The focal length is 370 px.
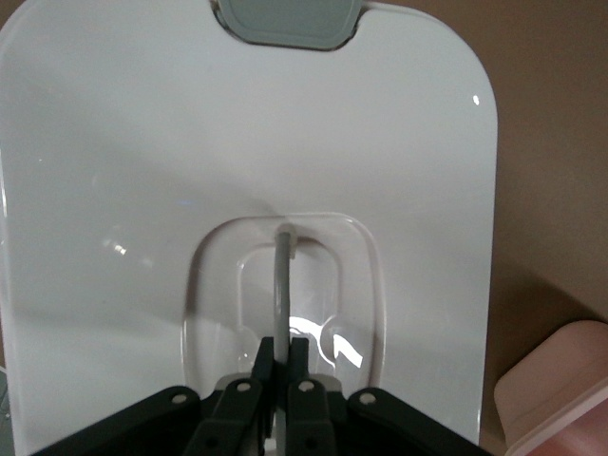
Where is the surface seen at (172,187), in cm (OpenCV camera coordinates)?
(-5.8, -1.9, 15.8)

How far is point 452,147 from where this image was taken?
17.8 centimetres

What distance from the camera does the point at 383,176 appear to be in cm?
17.4

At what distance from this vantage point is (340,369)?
0.611ft

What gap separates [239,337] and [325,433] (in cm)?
9.1

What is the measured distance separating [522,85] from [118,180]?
45.4 centimetres

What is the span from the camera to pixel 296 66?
0.520 ft

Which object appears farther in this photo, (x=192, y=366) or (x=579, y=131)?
(x=579, y=131)

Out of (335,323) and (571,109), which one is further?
(571,109)

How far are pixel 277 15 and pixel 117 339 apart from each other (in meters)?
0.155

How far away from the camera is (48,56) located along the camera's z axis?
141 millimetres

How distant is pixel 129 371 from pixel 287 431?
106 millimetres

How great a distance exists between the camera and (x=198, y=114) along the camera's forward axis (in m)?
0.155

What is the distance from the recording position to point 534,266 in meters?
0.493

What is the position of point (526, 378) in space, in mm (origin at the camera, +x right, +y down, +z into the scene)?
(298, 199, 495)

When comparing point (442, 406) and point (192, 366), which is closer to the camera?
point (192, 366)

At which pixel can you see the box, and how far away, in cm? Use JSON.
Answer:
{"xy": [560, 389], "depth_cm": 42.9}

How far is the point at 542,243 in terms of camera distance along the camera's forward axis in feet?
1.579
